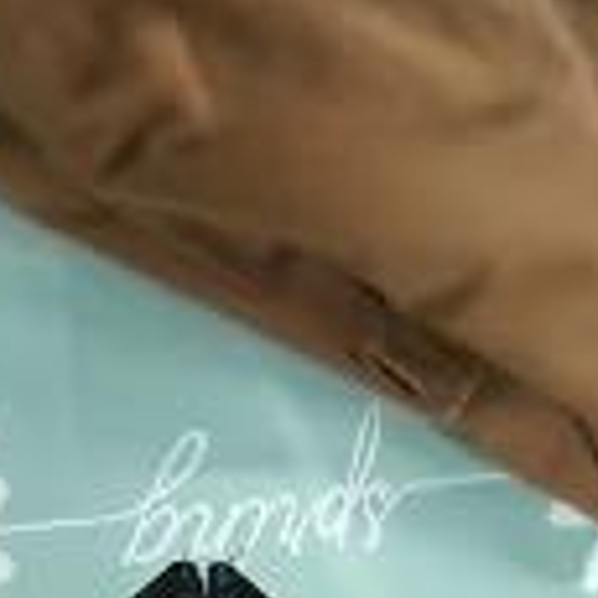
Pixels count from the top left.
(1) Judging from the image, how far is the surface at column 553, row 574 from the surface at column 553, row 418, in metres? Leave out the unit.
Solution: 0.062
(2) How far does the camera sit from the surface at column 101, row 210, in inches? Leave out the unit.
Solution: 13.9
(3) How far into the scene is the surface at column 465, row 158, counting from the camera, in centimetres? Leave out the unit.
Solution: 39.1
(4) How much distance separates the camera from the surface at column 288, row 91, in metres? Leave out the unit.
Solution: 0.366
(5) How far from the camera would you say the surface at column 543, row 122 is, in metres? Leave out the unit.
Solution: 0.416
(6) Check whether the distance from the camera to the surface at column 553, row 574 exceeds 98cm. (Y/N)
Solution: N
